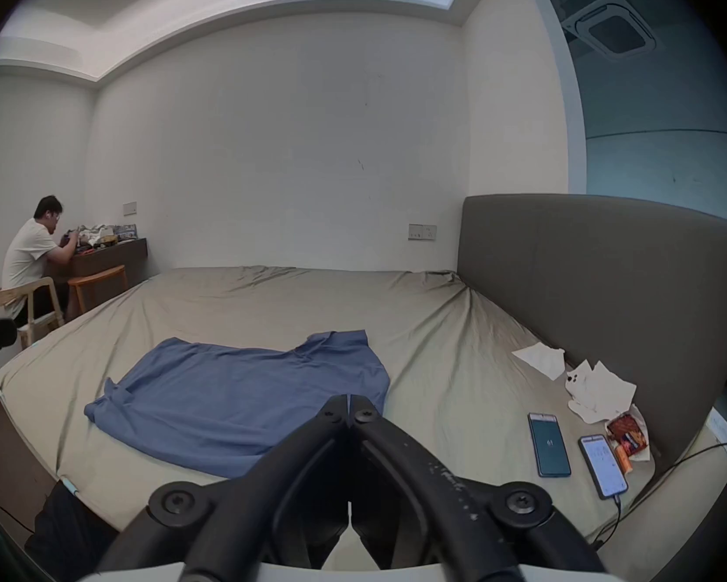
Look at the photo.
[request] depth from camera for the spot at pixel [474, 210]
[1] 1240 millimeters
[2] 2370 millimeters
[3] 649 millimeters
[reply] [1] 1240 millimeters
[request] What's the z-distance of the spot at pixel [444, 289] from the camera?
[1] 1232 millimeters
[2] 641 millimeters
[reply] [1] 1232 millimeters
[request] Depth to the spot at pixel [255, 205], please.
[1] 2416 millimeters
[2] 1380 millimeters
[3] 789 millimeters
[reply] [2] 1380 millimeters
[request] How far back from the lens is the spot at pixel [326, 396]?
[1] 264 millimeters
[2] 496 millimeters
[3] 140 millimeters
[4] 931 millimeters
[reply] [2] 496 millimeters
